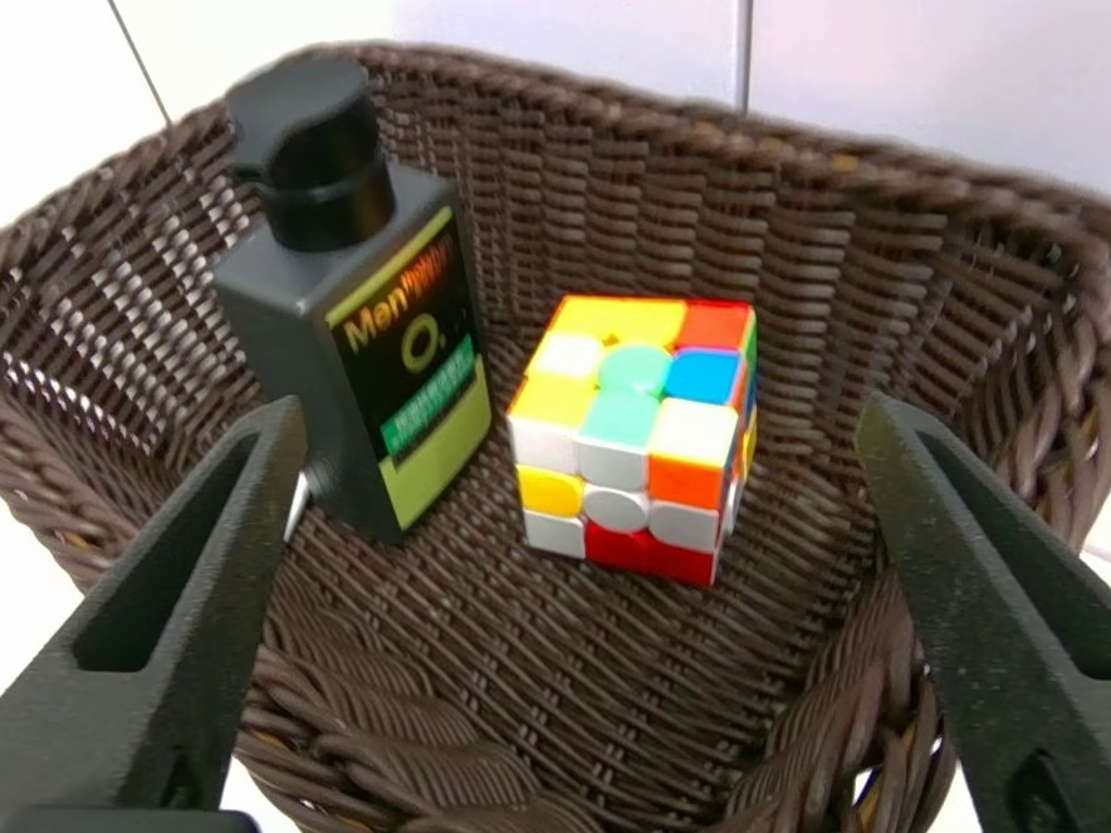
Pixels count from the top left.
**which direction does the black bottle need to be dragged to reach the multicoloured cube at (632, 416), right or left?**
right

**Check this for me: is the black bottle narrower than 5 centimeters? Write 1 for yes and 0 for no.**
0

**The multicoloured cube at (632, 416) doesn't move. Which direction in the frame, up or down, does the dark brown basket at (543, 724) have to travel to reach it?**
up

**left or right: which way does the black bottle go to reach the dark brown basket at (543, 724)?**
right

